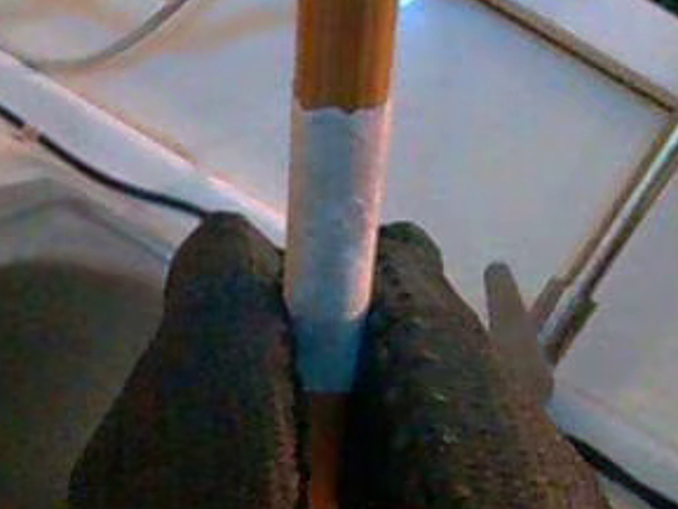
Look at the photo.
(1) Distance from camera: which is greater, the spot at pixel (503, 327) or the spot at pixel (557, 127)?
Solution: spot at pixel (557, 127)
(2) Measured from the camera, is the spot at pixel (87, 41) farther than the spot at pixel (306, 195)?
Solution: yes
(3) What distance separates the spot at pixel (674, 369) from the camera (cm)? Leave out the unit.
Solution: 56.5
